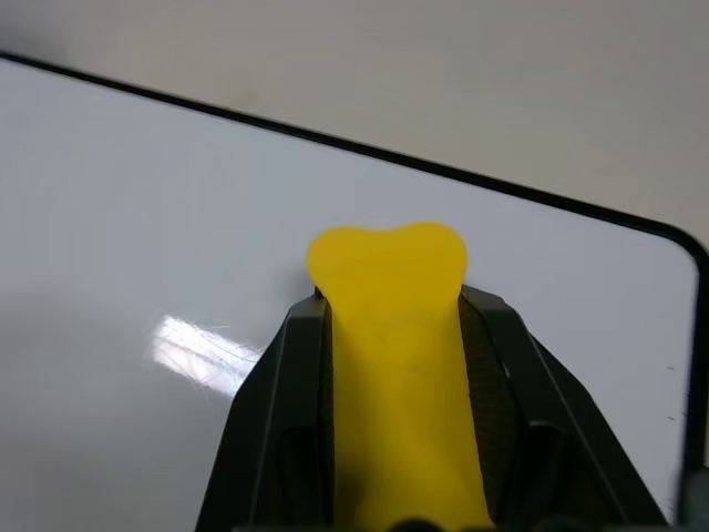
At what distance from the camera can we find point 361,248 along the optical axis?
0.100 metres

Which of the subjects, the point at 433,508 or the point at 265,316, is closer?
the point at 433,508

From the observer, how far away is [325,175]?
5.00 inches

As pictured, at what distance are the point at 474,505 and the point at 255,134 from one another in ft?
0.370

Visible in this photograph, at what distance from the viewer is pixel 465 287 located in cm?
9.8

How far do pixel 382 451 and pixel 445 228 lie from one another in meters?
0.050

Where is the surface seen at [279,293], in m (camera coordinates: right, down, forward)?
(-0.018, 0.008, 0.115)

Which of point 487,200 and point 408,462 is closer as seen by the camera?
point 408,462

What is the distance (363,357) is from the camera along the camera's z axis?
90mm

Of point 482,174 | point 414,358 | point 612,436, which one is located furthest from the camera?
point 482,174

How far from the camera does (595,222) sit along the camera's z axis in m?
0.113

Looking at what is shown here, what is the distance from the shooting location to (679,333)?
100 mm

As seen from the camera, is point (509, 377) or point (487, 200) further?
point (487, 200)

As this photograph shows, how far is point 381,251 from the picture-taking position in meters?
0.099

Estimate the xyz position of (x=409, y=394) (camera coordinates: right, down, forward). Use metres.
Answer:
(0.012, 0.026, 0.087)

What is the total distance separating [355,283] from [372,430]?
31mm

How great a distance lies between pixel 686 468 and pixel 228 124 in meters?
0.146

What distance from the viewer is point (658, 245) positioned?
109 mm

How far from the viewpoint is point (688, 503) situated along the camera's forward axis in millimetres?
89

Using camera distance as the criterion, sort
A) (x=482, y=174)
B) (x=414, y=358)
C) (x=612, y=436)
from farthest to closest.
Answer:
(x=482, y=174) > (x=414, y=358) > (x=612, y=436)

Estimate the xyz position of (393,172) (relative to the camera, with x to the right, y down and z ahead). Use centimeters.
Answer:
(1.3, -2.6, 12.6)
